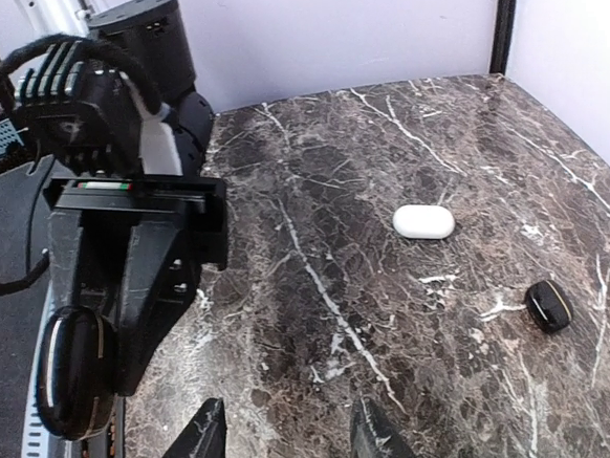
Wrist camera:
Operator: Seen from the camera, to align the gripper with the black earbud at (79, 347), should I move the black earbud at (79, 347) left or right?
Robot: right
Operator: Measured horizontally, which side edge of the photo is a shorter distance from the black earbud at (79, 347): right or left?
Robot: left
